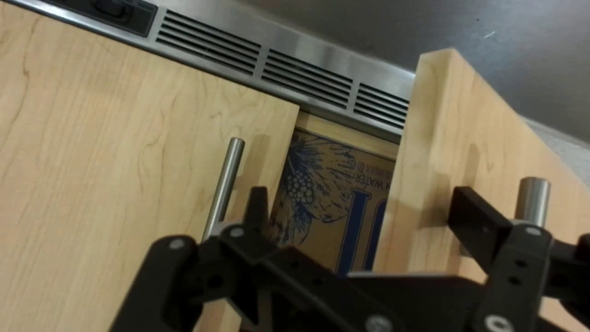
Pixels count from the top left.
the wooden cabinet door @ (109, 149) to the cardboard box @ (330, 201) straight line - 18.9 cm.
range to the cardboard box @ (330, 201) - 31.6 cm.
